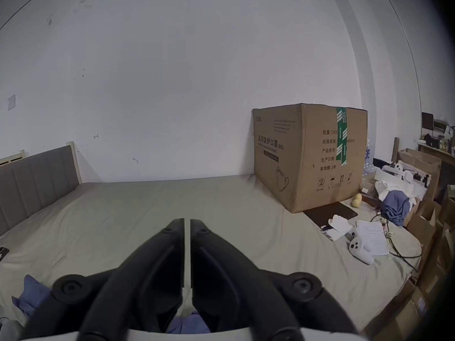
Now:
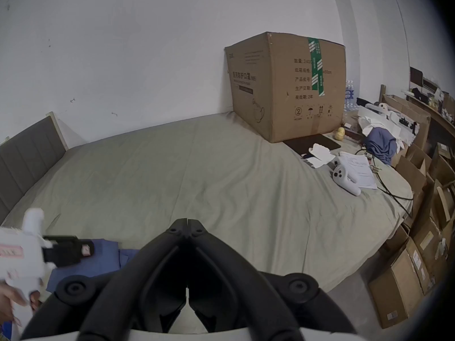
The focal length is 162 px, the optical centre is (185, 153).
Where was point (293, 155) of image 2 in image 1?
[313, 227]
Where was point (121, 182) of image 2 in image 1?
[137, 238]
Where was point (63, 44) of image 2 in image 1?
[96, 78]
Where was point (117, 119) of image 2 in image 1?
[137, 165]
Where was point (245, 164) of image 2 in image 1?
[267, 236]
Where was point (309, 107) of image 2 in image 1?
[331, 177]
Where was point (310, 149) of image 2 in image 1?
[330, 221]
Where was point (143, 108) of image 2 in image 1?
[165, 159]
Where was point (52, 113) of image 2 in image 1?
[73, 143]
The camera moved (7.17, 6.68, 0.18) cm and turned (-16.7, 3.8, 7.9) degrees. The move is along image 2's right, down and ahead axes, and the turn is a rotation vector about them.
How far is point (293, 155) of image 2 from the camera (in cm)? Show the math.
Match in image 1: (313, 227)
Lens distortion: too large to triangulate
Depth: about 56.6 cm
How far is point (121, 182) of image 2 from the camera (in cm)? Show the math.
Match in image 1: (137, 238)
Lens distortion: too large to triangulate
Depth: about 63.4 cm
